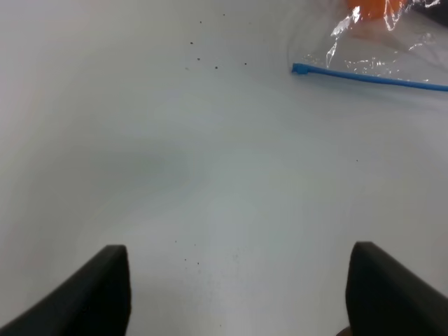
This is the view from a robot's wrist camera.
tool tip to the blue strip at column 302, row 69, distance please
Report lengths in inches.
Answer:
14.6
